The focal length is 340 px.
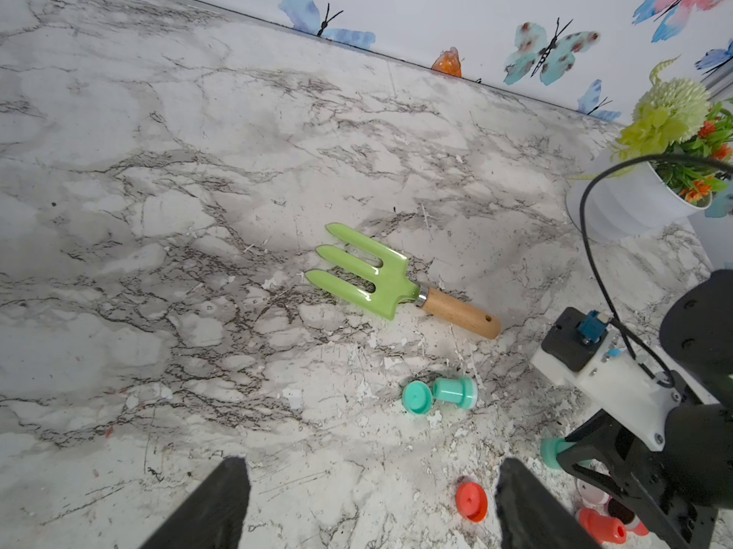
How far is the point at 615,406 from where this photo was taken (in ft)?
0.718

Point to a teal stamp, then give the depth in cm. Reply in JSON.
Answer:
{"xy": [454, 392], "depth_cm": 29.7}

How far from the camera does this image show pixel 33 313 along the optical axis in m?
0.227

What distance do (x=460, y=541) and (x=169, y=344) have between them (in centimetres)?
26.6

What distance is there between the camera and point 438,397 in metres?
0.298

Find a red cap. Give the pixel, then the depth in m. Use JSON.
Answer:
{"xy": [471, 500], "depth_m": 0.284}

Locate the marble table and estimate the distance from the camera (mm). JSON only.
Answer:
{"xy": [86, 229], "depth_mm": 257}

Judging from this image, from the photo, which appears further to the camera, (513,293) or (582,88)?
(582,88)

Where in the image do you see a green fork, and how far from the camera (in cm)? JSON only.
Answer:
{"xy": [367, 277], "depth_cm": 32.4}

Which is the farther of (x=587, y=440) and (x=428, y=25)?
(x=428, y=25)

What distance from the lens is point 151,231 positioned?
0.896ft

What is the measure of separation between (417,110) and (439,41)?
0.414 feet

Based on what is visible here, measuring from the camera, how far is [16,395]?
0.686ft

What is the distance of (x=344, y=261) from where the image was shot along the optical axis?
32.1 centimetres

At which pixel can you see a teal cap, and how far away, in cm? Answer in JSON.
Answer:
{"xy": [417, 398], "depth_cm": 29.9}

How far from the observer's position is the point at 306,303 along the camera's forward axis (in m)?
0.299

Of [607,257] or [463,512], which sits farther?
[607,257]

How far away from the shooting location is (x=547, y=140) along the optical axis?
0.550 meters

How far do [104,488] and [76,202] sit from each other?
191 millimetres

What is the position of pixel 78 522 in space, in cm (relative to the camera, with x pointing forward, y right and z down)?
(19.9, -16.7, 13.5)

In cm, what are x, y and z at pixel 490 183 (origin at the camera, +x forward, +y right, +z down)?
(45.3, 16.3, -11.2)

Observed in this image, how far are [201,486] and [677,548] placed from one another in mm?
282
